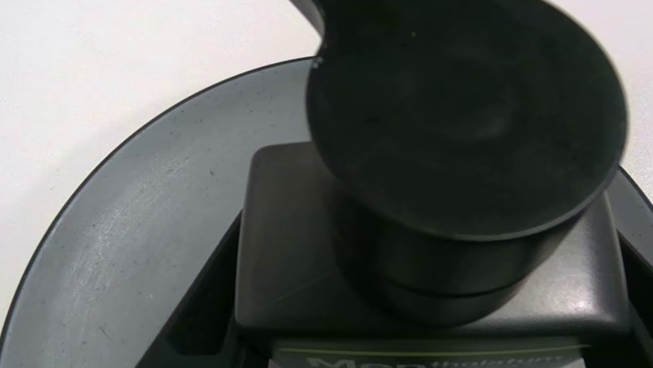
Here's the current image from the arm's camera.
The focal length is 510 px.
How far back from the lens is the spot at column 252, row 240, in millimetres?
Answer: 86
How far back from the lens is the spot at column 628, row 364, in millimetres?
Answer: 80
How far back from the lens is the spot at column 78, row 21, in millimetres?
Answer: 283
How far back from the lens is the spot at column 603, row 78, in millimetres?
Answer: 59
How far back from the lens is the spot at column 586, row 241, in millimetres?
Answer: 80
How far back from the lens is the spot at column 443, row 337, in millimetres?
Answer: 75
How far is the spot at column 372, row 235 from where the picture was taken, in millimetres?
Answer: 58
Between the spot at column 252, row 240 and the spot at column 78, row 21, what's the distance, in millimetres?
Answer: 248
